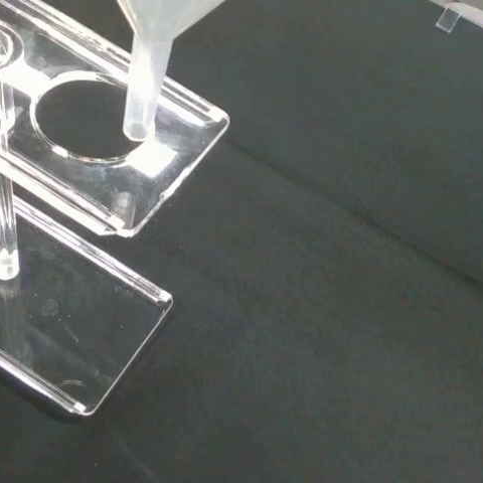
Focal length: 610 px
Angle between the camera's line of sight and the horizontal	54 deg
